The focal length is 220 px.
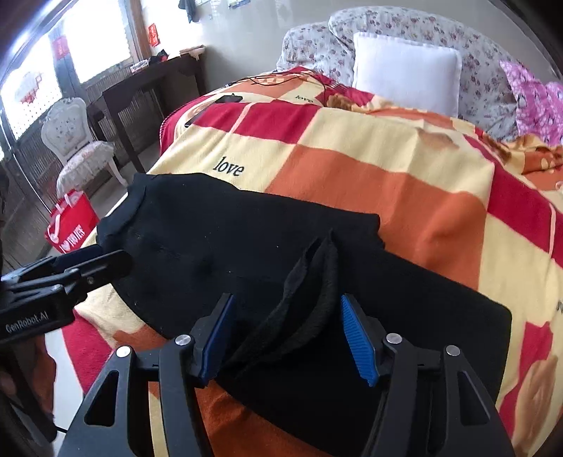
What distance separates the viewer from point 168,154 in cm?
31.1

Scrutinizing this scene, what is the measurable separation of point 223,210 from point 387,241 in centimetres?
14.5

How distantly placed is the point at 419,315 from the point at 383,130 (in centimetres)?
20.7

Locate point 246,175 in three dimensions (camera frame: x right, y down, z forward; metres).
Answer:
(-0.047, -0.079, 0.249)

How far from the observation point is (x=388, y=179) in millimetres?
194

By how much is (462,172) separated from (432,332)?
180 millimetres

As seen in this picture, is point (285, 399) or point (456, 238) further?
point (456, 238)

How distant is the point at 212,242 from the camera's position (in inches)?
6.82

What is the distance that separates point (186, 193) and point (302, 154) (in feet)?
0.439

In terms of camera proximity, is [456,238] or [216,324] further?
[456,238]

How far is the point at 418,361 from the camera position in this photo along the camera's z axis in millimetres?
63

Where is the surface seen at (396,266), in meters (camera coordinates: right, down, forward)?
(0.065, 0.015, 0.114)

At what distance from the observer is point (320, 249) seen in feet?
0.423

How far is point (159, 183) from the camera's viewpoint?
217 mm

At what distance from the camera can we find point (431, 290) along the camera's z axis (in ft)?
0.340

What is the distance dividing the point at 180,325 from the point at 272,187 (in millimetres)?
163

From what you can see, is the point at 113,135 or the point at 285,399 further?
the point at 113,135

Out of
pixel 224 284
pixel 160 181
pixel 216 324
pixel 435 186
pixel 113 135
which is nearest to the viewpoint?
pixel 216 324

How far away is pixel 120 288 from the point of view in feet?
0.533

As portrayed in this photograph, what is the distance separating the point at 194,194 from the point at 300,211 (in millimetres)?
109

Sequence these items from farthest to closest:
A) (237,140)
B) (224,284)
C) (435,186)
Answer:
(237,140)
(435,186)
(224,284)

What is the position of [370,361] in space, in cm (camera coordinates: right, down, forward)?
(3.1, 4.4, 6.7)

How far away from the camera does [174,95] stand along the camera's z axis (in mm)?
1616
